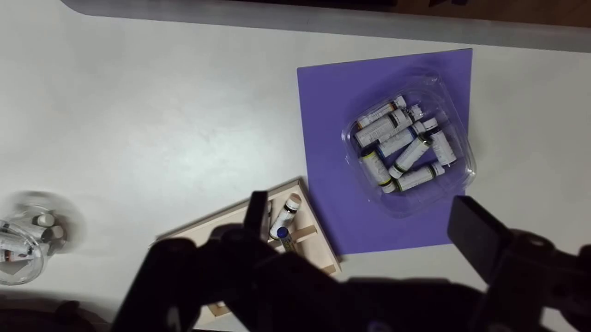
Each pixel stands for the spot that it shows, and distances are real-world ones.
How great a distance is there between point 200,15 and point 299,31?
0.143 metres

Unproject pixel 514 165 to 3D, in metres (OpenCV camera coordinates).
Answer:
(0.360, -0.004, 0.562)

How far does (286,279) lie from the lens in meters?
0.088

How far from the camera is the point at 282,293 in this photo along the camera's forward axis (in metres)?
0.086

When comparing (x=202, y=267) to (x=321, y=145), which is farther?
(x=321, y=145)

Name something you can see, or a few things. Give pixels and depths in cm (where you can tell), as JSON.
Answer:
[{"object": "tray", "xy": [320, 223], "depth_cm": 59.1}, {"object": "purple mat", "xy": [323, 115], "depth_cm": 52.9}, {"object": "clear plastic box", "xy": [416, 198]}, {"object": "marker", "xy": [287, 240], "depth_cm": 54.2}]

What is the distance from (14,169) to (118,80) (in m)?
0.241

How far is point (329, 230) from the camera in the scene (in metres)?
0.594

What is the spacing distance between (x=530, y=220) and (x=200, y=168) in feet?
1.893

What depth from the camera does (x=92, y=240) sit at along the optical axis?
604 mm

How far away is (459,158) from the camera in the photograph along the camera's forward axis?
1.735 feet

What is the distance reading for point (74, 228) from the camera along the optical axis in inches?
23.44

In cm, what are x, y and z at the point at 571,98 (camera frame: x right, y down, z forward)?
(42.6, -10.8, 52.7)

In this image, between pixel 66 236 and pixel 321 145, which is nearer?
pixel 321 145

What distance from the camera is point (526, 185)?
574mm

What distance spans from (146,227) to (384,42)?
49.7 centimetres

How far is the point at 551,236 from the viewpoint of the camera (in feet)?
1.993
